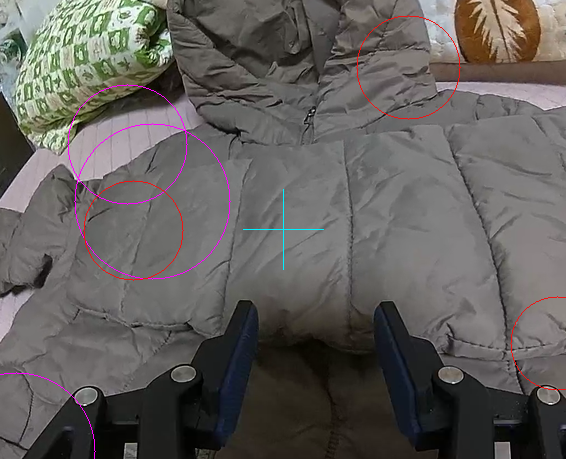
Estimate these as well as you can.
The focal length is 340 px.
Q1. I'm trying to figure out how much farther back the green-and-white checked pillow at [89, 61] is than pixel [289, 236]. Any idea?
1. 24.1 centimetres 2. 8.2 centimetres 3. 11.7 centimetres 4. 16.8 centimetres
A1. 1.

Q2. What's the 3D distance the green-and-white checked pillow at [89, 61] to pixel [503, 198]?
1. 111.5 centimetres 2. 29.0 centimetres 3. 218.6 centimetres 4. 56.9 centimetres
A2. 4.

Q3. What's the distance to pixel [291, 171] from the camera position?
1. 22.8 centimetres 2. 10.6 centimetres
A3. 1.

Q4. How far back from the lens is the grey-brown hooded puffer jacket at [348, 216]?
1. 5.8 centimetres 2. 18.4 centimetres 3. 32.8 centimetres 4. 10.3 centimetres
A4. 2.

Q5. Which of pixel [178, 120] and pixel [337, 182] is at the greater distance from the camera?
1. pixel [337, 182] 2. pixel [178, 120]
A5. 2.

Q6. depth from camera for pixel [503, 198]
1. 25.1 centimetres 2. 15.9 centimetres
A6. 2.

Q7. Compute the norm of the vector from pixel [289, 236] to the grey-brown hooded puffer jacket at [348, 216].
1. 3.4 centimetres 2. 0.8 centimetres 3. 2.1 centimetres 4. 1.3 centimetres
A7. 1.

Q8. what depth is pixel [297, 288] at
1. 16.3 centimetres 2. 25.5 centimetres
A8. 1.

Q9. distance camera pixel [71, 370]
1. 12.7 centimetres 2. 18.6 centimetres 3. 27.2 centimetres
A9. 2.

